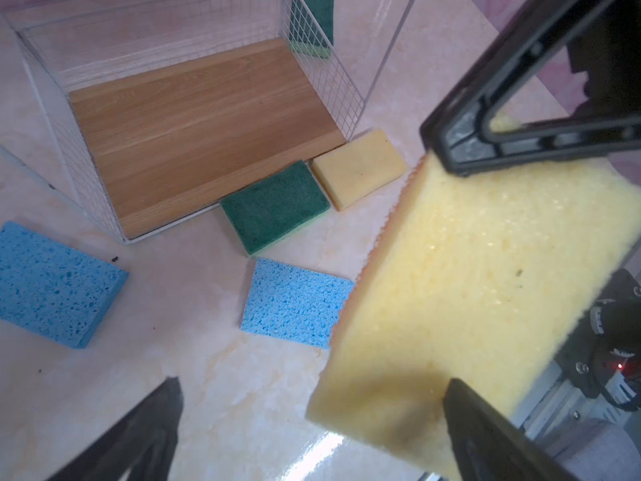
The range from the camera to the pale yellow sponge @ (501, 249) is 9.0 cm.
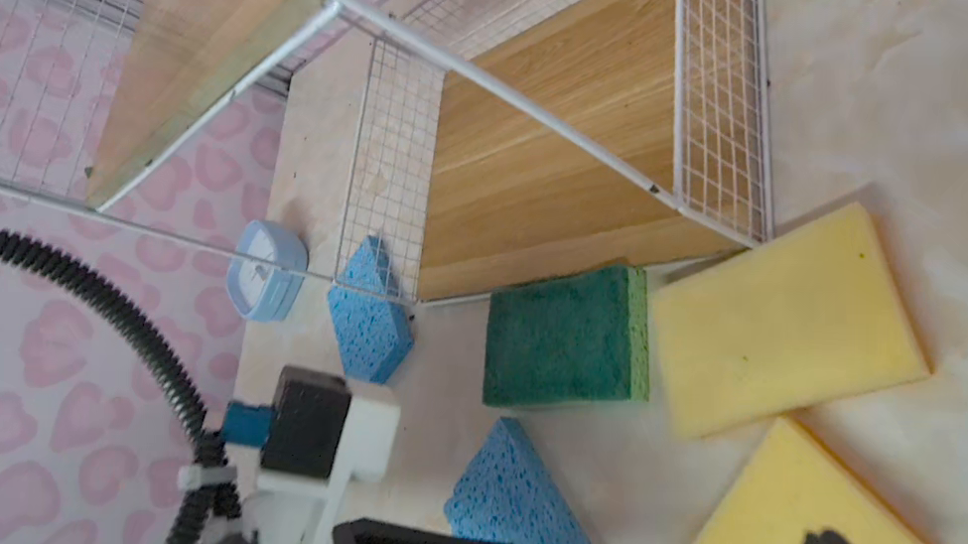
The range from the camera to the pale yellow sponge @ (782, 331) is 30.1 cm.
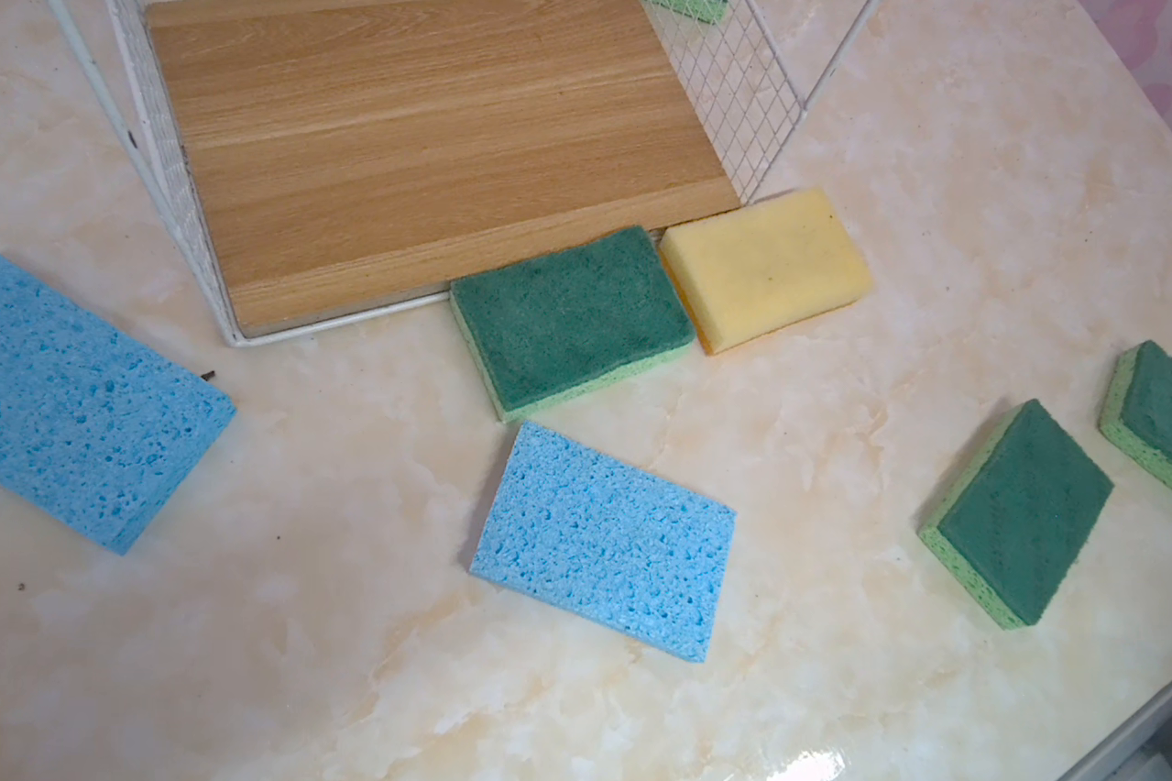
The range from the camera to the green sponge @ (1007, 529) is 34.2 cm.
